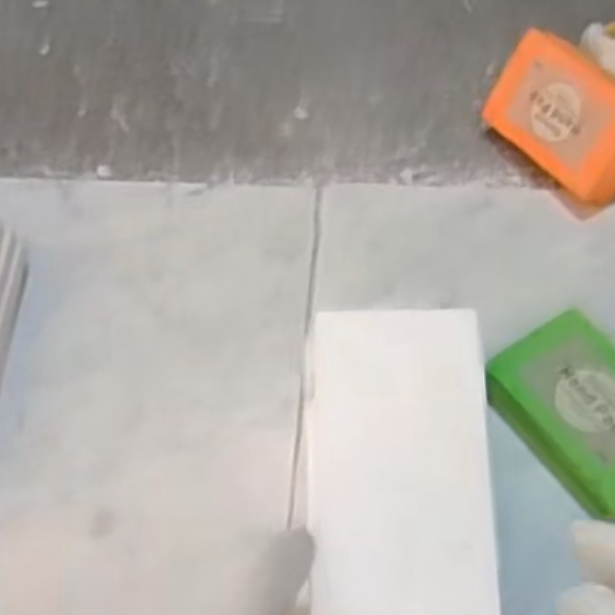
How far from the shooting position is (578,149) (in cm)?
53.8

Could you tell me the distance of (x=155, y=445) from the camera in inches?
19.15

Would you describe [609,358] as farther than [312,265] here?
No

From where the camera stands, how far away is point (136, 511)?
1.540 ft

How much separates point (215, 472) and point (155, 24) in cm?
34.5

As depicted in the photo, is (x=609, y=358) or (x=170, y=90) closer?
(x=609, y=358)

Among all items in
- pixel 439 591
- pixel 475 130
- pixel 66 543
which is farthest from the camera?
pixel 475 130

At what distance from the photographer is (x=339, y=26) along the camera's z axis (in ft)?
2.166

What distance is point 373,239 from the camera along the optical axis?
0.551 m

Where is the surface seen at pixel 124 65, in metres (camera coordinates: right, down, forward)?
(-0.123, -0.162, 0.654)

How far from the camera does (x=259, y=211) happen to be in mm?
568

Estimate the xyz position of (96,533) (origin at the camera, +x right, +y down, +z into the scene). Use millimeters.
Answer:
(-103, 110, 465)

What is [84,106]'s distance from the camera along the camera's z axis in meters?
0.635

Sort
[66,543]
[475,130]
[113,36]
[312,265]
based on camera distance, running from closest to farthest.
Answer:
[66,543] → [312,265] → [475,130] → [113,36]

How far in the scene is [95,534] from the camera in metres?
0.464

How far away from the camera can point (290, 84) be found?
0.633m

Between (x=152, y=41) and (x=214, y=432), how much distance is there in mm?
307

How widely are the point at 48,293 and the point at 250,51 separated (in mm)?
225

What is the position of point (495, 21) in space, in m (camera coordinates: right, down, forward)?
(0.127, -0.193, 0.658)

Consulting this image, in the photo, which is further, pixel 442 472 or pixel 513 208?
pixel 513 208

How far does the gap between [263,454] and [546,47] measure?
11.44 inches

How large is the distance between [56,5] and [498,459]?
45.3 cm

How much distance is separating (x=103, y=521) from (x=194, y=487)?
4.7cm
